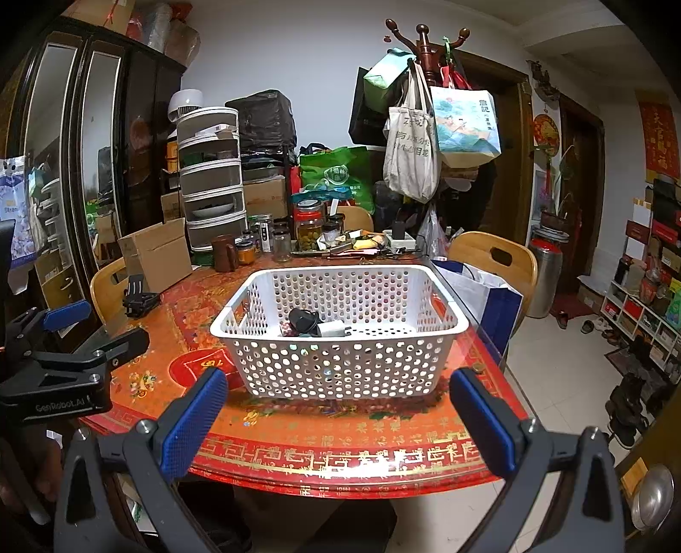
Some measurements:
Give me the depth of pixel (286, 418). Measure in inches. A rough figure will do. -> 12 inches
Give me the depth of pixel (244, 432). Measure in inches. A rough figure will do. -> 11 inches
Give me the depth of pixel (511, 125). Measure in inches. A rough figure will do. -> 63 inches
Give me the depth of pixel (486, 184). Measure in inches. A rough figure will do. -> 49 inches
